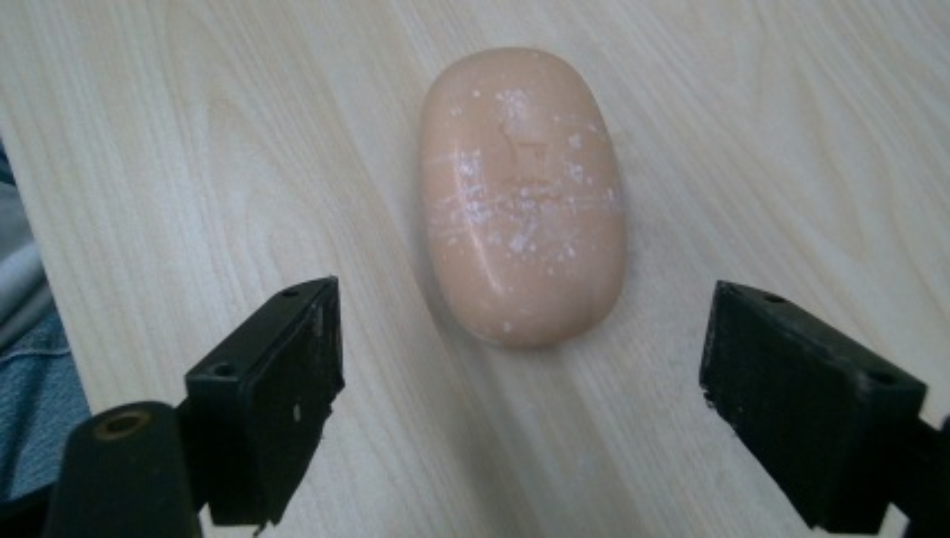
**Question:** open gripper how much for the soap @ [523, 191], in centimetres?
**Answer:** Approx. 5.8 centimetres.

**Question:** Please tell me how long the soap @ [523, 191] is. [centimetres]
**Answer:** Approx. 9.1 centimetres.

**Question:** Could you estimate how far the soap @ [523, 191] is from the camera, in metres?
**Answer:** Approx. 0.133 metres.

